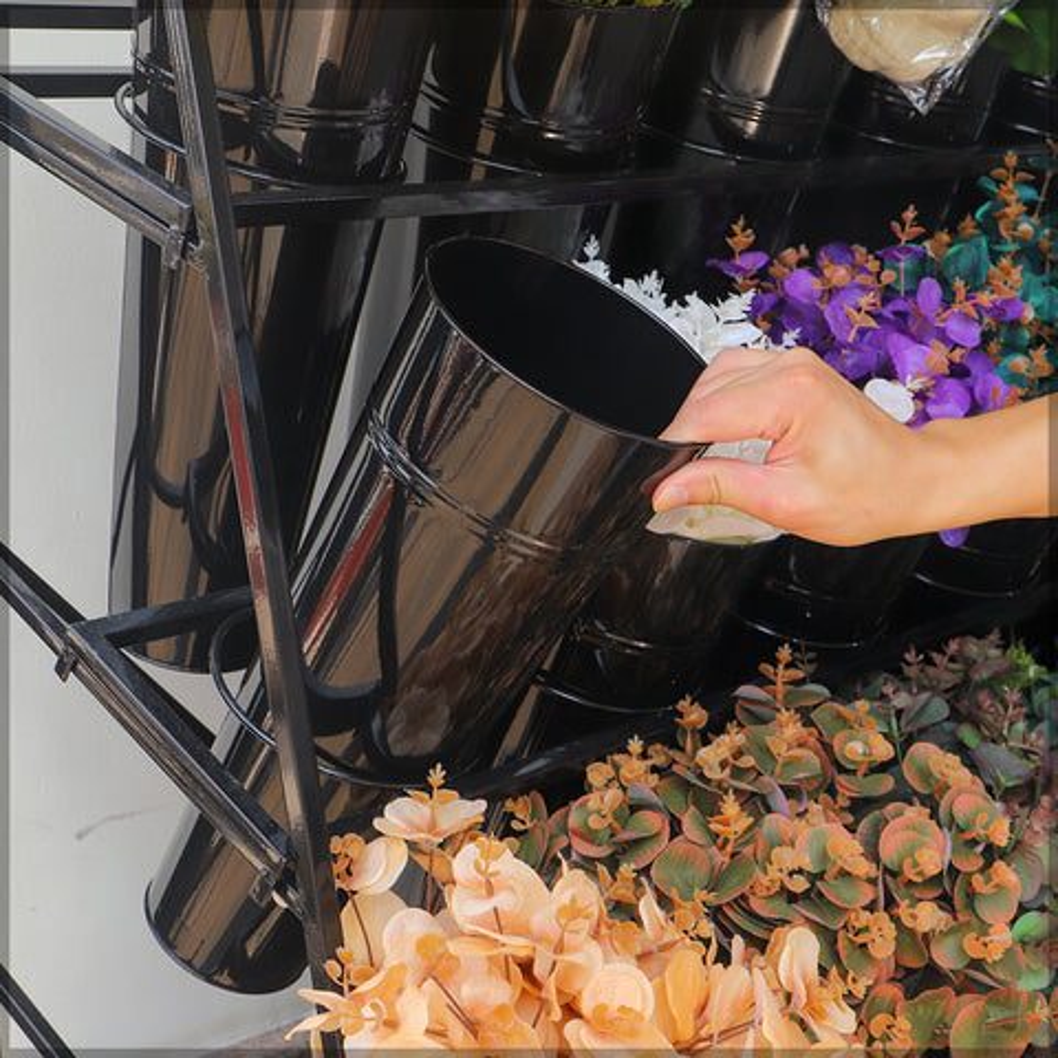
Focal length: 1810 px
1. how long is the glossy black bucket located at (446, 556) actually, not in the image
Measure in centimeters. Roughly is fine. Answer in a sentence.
I'd say 35 centimeters.
